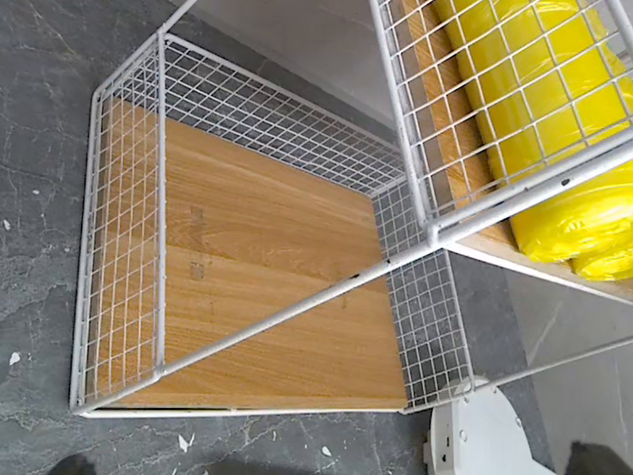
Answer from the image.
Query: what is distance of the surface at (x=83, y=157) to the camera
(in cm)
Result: 39.1
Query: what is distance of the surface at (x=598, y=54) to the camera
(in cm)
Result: 20.7
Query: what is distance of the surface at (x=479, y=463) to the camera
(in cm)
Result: 51.2
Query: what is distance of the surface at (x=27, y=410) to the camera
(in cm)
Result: 32.3
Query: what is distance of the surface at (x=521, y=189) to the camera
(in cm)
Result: 17.2
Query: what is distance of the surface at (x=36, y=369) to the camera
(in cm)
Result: 33.2
